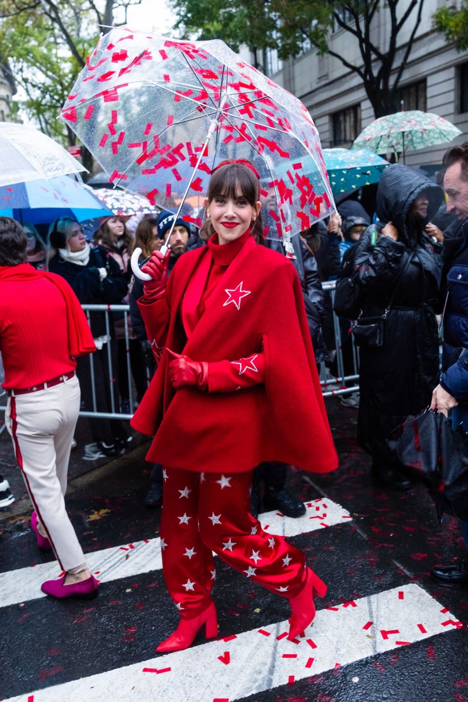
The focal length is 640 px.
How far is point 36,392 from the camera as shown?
361 centimetres

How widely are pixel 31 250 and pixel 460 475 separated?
4.49 meters

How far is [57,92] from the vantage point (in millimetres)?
25953

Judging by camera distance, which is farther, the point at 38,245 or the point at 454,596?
the point at 38,245

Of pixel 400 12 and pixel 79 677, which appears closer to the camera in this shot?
pixel 79 677

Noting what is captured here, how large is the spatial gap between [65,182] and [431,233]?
3384 millimetres

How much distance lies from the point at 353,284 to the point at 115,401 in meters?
2.59

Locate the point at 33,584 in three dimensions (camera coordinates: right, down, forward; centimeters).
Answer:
(-122, 141, 389)

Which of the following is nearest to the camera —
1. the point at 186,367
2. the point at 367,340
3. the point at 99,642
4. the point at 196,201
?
the point at 186,367

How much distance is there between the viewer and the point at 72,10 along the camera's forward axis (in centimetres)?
2192

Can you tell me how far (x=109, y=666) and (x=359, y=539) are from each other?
6.02 ft

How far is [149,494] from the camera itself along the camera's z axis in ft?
16.2

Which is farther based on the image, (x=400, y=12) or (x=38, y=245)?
(x=400, y=12)

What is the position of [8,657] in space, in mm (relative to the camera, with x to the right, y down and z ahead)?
(-1120, 1525, 3193)

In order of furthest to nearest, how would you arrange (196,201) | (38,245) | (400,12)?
1. (400,12)
2. (38,245)
3. (196,201)

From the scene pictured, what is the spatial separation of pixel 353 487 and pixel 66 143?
3624cm

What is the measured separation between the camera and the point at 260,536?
2967mm

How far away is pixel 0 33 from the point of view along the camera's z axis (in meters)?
23.9

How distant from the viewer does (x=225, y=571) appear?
3924mm

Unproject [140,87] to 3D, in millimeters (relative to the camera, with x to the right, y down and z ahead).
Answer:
(-509, -1435, 3500)

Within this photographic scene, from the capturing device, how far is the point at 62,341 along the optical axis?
370cm

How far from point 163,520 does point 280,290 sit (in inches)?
48.1

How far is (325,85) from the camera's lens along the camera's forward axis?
2594 cm
